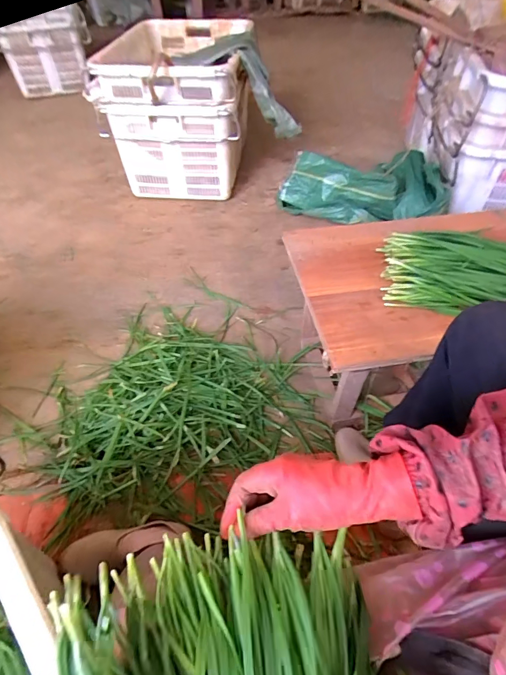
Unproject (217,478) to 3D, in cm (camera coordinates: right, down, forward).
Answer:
(-7.0, 28.2, 78.4)

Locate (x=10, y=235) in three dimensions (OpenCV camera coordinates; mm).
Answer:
(-815, -341, 1314)

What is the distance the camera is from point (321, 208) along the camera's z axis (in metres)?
1.280

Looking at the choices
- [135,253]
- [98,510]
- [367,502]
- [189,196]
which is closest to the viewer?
[367,502]

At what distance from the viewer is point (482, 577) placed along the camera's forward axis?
344mm

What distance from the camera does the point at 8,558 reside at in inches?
15.78

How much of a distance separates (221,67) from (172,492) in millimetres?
1114

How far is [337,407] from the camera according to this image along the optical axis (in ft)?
2.587

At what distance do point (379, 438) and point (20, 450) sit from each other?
78.6 centimetres

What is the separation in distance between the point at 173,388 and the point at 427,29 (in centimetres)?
143.2

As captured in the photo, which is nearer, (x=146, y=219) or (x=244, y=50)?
(x=244, y=50)

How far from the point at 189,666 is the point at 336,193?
124.3 centimetres

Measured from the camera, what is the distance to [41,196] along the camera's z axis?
1.504 metres

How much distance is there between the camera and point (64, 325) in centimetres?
108.8

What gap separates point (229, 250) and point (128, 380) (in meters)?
0.581

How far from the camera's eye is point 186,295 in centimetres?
114.5

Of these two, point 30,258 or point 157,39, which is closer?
point 30,258

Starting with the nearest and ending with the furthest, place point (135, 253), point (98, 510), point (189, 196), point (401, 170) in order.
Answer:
1. point (98, 510)
2. point (401, 170)
3. point (135, 253)
4. point (189, 196)

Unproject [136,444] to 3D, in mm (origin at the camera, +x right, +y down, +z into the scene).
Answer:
(-237, 218, 798)

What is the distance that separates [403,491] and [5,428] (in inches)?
33.90

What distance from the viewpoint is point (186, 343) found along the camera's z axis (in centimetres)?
100.8

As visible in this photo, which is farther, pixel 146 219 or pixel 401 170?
pixel 146 219

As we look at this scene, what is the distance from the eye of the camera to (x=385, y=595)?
36.8 cm
